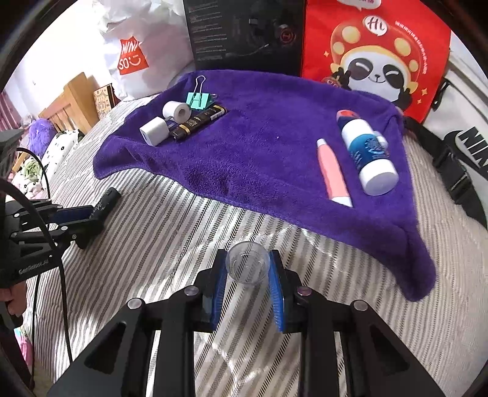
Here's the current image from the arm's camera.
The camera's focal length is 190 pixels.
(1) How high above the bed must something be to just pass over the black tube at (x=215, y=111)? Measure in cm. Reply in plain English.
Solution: It reaches 1.6 centimeters.
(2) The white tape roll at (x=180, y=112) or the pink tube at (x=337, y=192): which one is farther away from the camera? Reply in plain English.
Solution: I'd go with the white tape roll.
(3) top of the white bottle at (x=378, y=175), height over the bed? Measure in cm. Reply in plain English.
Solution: It reaches 3.9 centimeters.
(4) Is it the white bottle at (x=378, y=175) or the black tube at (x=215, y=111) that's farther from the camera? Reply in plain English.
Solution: The black tube is deeper.
